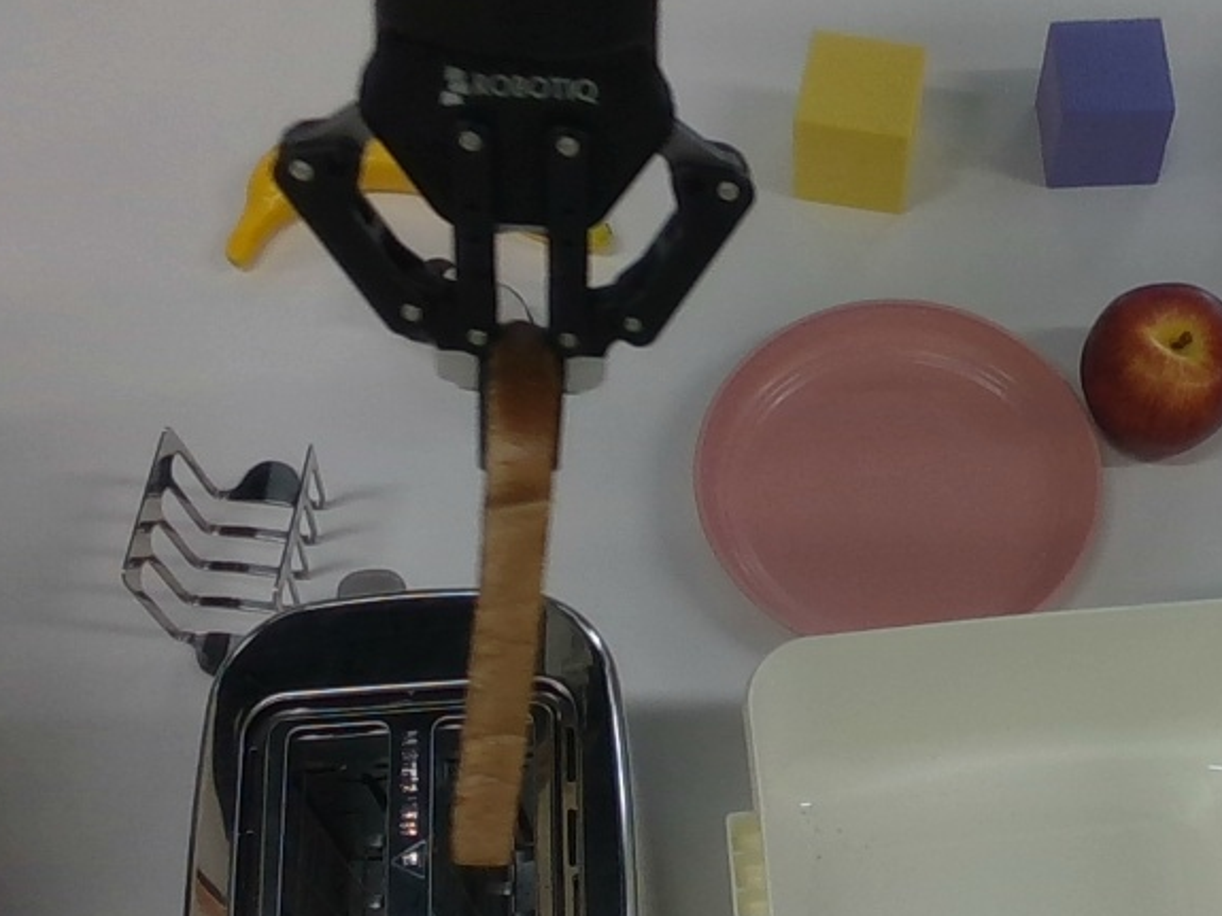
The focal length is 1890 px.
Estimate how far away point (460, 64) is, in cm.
49.4
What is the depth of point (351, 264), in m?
0.516
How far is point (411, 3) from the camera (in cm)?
46.9
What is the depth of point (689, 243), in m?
0.526
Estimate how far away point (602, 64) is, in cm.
49.9
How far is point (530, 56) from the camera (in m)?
0.470
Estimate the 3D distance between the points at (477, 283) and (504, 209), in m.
0.022
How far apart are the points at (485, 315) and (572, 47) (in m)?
0.087
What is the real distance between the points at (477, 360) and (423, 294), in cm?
2.3
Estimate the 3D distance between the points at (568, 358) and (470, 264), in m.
0.040
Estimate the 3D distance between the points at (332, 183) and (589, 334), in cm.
8.1
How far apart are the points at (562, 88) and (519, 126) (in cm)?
1.5
